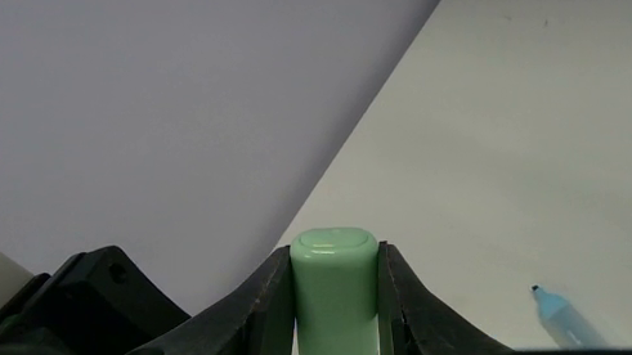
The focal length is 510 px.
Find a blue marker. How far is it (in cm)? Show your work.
Location: (572, 331)
Edges: (551, 335), (576, 311)
Span in pixels = √((576 - 551)² + (335 - 311)²) = 35 px
Physical span ≈ 2.5 cm
Depth = focal length × physical span / span in pixels = 510 × 2.5 / 35 = 36.4 cm
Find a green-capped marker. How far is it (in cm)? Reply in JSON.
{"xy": [334, 260], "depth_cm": 13.4}
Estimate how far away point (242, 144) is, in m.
0.604
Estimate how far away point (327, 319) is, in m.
0.143
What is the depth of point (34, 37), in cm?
46.1
